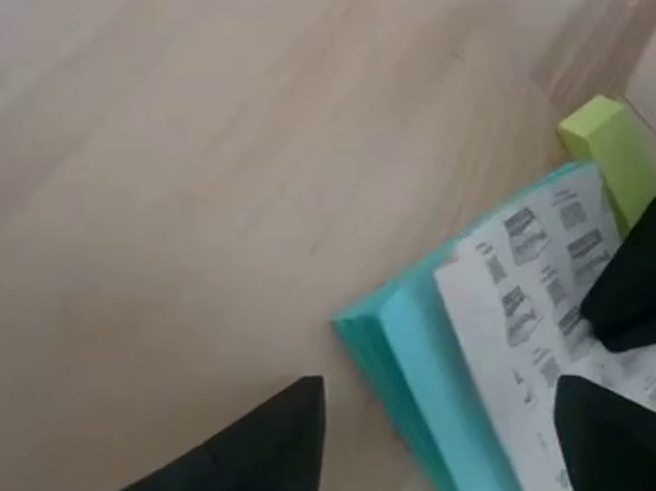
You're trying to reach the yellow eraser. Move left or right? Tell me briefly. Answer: Right, that's it.
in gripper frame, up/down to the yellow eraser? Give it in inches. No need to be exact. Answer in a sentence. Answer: Shift 2 inches up to line up.
